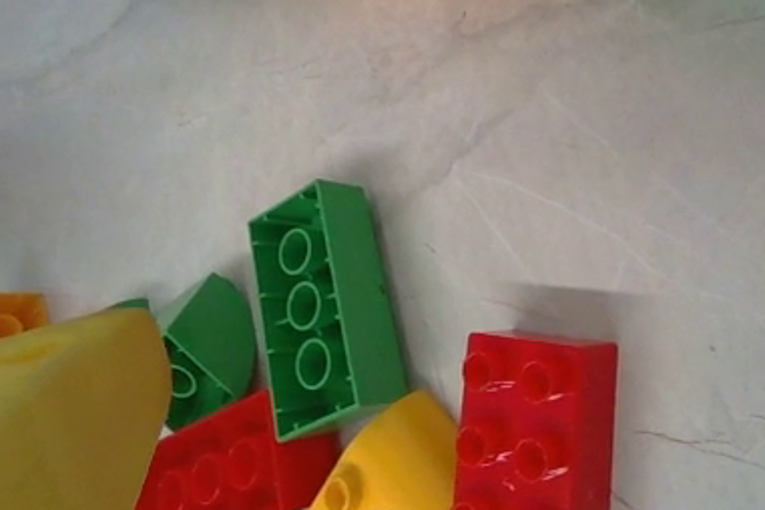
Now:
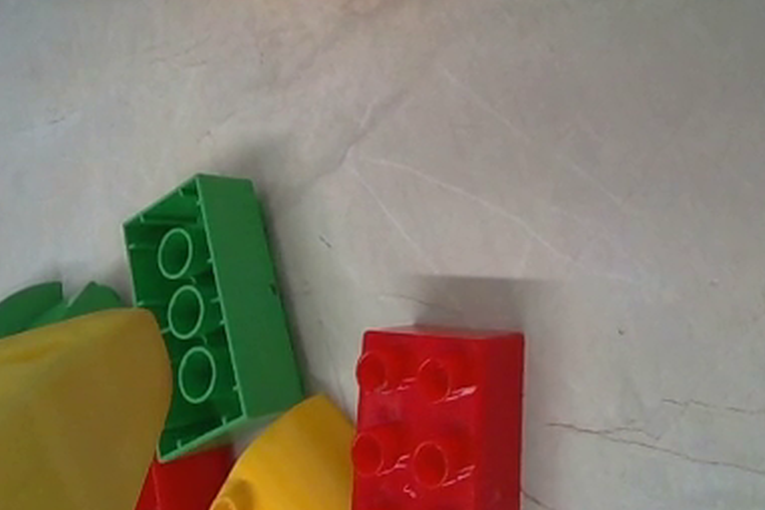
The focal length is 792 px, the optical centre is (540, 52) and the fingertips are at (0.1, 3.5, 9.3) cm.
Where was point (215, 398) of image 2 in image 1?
[328, 387]
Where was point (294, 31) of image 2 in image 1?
[404, 50]
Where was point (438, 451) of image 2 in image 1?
[538, 448]
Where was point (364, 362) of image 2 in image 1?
[470, 361]
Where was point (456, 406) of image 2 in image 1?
[554, 408]
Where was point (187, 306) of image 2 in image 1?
[305, 300]
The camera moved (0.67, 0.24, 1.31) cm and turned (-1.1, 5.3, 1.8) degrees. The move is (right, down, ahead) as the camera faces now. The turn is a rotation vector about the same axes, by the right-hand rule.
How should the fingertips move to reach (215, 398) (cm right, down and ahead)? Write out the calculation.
Match in image 1: (328, 387)
Lens distortion: small
Corrected for the turn = (328, 387) rotated by (1.1, -5.3, -1.8) degrees = (260, 386)
Parallax in x = 260 - 215 = 45 px
Pixels from centre = 260 - 540 = -280 px
Depth = (focal length * move right - pixels from centre * move ahead) / parallax = (792 * 0.67 - (-280) * 1.31) / 45 = (530.64 - (-366.8)) / 45 = 897.44 / 45 = 19.9 cm
Right of the camera = (x - centre x) * depth / focal length = (215 - 540) * 19.9 / 792 = -8.2 cm
Down from the camera = (y - centre y) * depth / focal length = (398 - 52) * 19.9 / 792 = 8.7 cm
From the fingertips = (right, down, depth) - fingertips = (-8.2, 8.7, 19.9) - (0.1, 3.5, 9.3) = (-8.3, 5.2, 10.6) cm
Between the fingers? no
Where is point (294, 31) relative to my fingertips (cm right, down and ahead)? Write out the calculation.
Match in image 1: (404, 50)
Lens distortion: small
Corrected for the turn = (404, 50) rotated by (1.1, -5.3, -1.8) degrees = (327, 40)
Parallax in x = 327 - 294 = 33 px
Pixels from centre = 327 - 540 = -213 px
Depth = (focal length * move right - pixels from centre * move ahead) / parallax = (792 * 0.67 - (-213) * 1.31) / 33 = (530.64 - (-279.03)) / 33 = 809.67 / 33 = 24.5 cm
Right of the camera = (x - centre x) * depth / focal length = (294 - 540) * 24.5 / 792 = -7.6 cm
Down from the camera = (y - centre y) * depth / focal length = (31 - 52) * 24.5 / 792 = -0.6 cm
From the fingertips = (right, down, depth) - fingertips = (-7.6, -0.6, 24.5) - (0.1, 3.5, 9.3) = (-7.7, -4.1, 15.2) cm
Between the fingers? no
